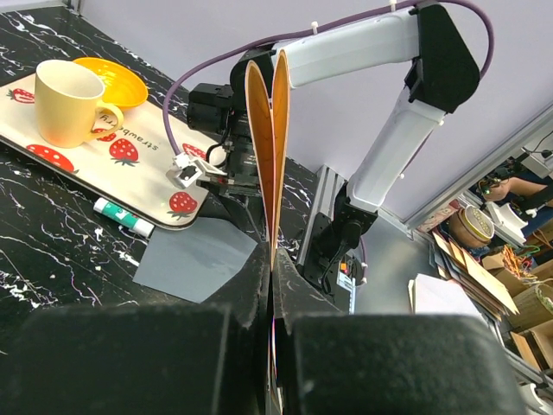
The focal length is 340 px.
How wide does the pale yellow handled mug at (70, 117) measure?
About 0.097 metres.

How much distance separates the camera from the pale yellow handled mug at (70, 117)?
About 0.456 metres.

